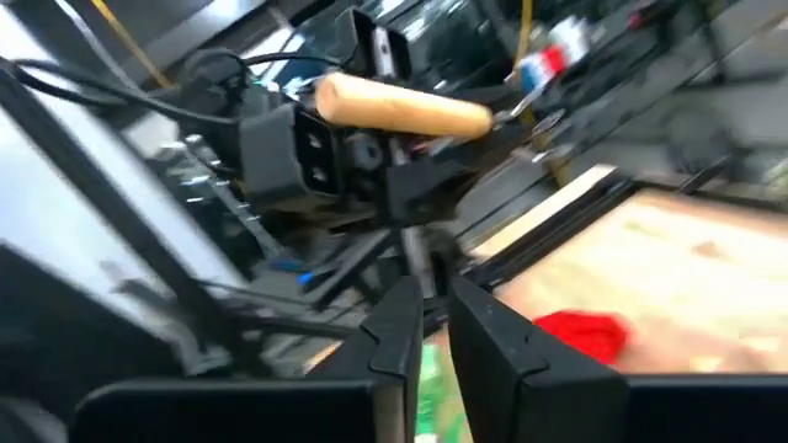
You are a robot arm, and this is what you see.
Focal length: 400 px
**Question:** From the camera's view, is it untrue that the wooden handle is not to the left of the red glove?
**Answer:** Yes

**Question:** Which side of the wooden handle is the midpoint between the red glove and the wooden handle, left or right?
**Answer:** Right

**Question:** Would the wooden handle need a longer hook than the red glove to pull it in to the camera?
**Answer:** No

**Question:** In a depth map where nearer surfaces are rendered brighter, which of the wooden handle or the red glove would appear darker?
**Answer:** The red glove

